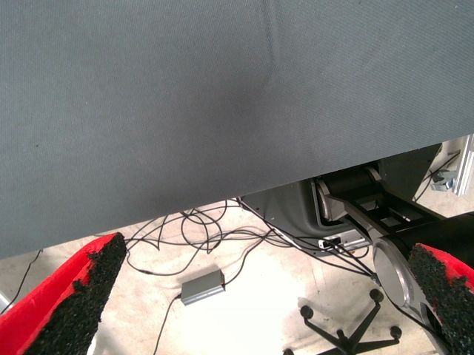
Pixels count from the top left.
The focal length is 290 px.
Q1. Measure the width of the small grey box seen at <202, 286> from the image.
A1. around 0.09 m

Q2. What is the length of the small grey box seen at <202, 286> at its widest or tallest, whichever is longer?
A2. around 0.21 m

